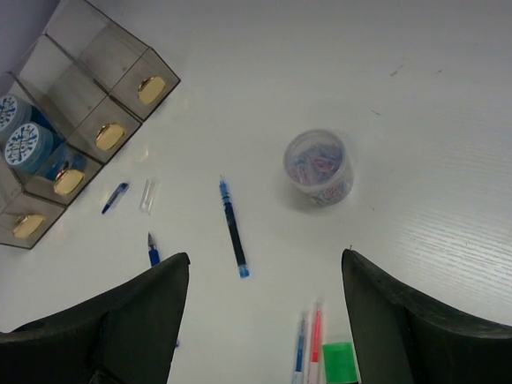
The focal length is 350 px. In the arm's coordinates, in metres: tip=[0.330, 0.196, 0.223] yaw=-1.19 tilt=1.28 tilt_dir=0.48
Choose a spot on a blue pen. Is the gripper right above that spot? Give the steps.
Blue pen: at (232, 225)
Going straight down, the gripper lands at: (341, 311)
Error right in the image ≈ -0.110 m
Error up in the image ≈ 0.095 m
Image right, in the arm's axes = (cos(yaw), sin(yaw)) = (cos(-1.19), sin(-1.19)) = (0.372, -0.928)
Image up, in the arm's axes = (-sin(yaw), cos(yaw)) = (0.928, 0.372)
Move = error right × image right + error up × image up = -0.110 × (0.372, -0.928) + 0.095 × (0.928, 0.372) = (0.047, 0.137) m
New position = tip + move = (0.330, 0.196) + (0.047, 0.137) = (0.377, 0.333) m
Distance to move = √(0.047² + 0.137²) = 0.145 m
Lined up (within 0.02 m)? 0.145 ≥ 0.02, so no
